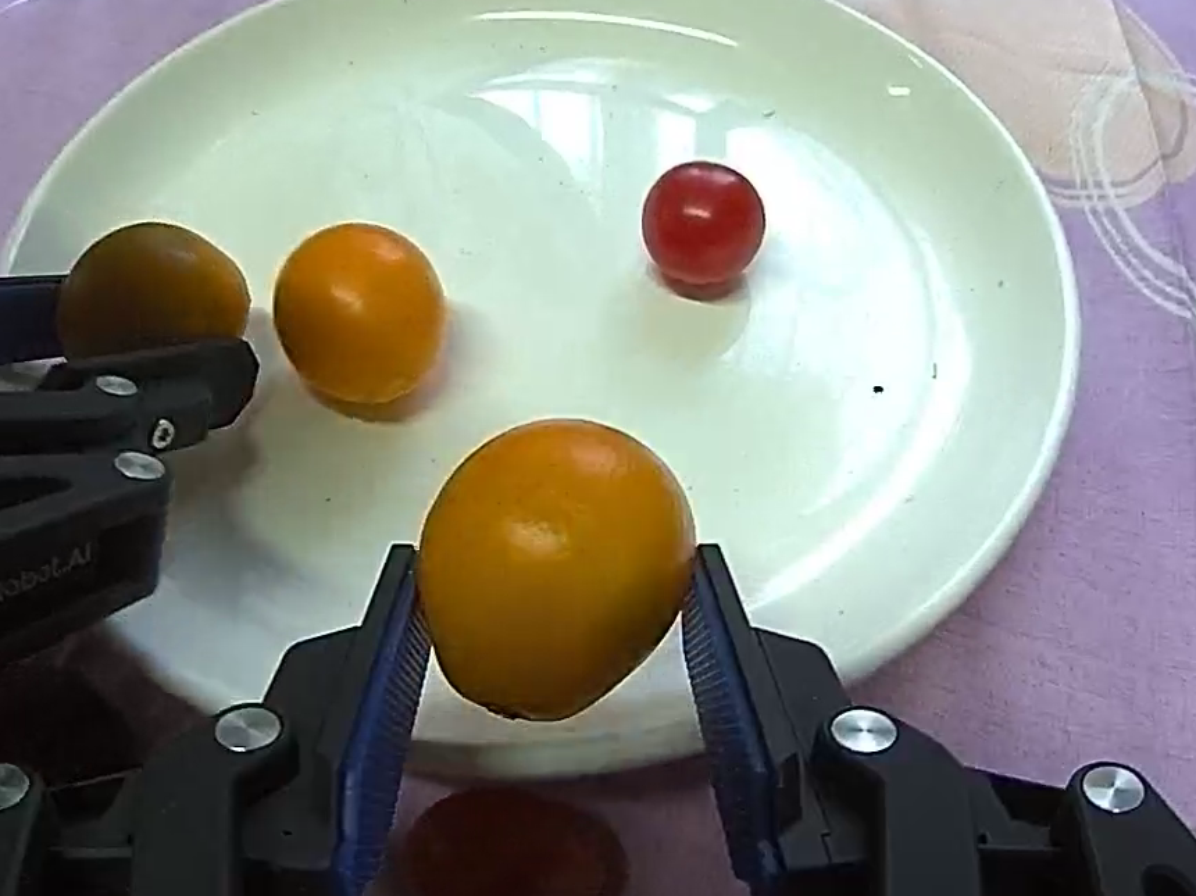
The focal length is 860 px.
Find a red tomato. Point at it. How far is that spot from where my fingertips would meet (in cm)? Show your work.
Where the fingertips would meet: pixel (564, 589), depth ≈ 12.9 cm
Red tomato: pixel (703, 213), depth ≈ 18.6 cm
Forward = object depth - fingertip depth = 18.6 - 12.9 = 5.7 cm
Right of the fingertips ≈ 3.1 cm
Down from the fingertips ≈ -6.7 cm
Total distance = √(forward² + right² + down²) = √(5.7² + 3.1² + (-6.7)²) = 9.3 cm
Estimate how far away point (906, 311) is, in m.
0.191
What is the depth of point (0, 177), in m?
0.255
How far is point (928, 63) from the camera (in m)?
0.217
